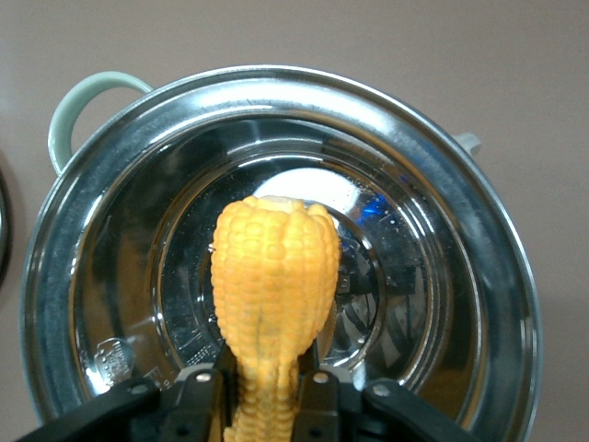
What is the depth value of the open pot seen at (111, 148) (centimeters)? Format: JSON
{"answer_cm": 16.7}
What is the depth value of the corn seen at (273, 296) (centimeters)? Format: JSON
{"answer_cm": 13.1}
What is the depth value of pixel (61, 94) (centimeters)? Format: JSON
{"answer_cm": 33.1}
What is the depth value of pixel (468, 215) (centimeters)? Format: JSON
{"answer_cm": 14.2}
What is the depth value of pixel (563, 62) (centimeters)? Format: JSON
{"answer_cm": 25.8}
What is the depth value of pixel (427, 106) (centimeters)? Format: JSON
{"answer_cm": 27.4}
